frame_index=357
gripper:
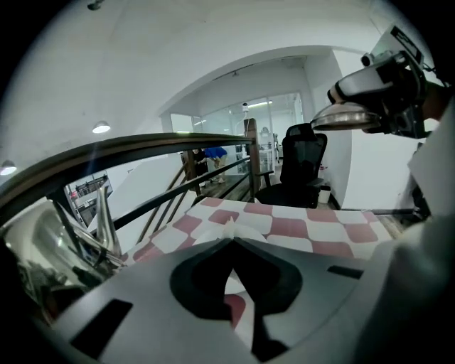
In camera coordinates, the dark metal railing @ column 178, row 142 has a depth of 1.3 ft.
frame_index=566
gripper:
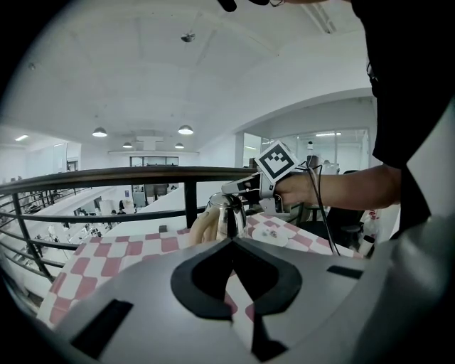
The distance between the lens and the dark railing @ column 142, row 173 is 1.3 ft.
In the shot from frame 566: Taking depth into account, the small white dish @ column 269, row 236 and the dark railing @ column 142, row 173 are 2.0 ft apart.
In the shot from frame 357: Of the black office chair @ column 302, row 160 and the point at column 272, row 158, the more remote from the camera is the point at column 272, row 158.
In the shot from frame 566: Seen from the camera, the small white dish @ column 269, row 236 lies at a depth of 1.4 ft.
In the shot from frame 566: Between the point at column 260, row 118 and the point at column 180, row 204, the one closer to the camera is the point at column 180, row 204.
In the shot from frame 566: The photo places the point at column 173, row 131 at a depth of 15.7 ft.
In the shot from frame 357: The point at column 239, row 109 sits 10.4 ft from the camera.
